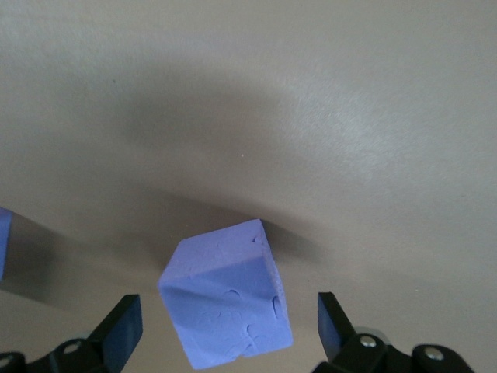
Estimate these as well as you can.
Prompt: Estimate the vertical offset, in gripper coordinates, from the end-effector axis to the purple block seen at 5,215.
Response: It's 3 cm up.

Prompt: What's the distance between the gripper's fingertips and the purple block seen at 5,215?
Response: The purple block seen at 5,215 is 18 cm away.

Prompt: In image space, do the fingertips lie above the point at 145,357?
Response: Yes.

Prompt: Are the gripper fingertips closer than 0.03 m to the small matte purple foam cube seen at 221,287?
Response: Yes

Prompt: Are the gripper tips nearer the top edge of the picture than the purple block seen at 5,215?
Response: No.

